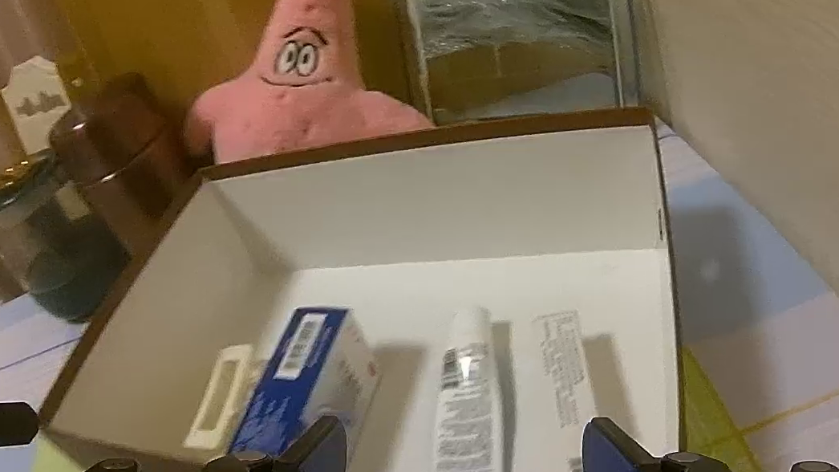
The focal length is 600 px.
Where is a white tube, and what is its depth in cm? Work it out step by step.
Location: (467, 405)
Endpoints: (436, 400), (503, 399)
Span in the image = sqrt((503 - 436)**2 + (400 - 399)**2) = 67 px
Physical span ~ 4.0 cm
Depth = focal length * physical span / span in the image = 600 * 4.0 / 67 = 35.8 cm
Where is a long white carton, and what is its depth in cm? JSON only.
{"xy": [567, 373], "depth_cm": 31.4}
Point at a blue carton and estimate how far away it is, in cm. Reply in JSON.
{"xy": [306, 381], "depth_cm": 32.2}
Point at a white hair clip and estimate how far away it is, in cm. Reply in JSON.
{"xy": [218, 397], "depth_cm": 38.1}
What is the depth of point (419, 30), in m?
0.515
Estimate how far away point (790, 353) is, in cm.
32.8
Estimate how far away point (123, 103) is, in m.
0.437
